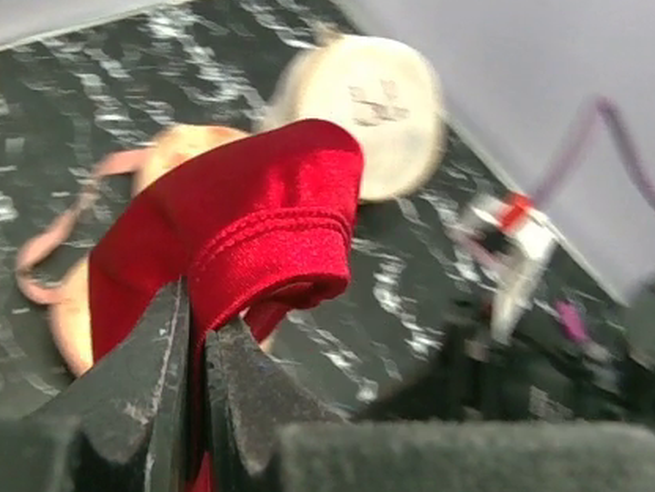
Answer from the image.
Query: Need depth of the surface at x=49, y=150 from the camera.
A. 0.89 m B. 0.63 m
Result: B.
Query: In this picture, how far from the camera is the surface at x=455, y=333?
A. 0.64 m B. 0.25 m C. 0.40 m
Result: C.
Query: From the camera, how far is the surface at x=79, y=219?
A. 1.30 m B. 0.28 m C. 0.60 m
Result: C.
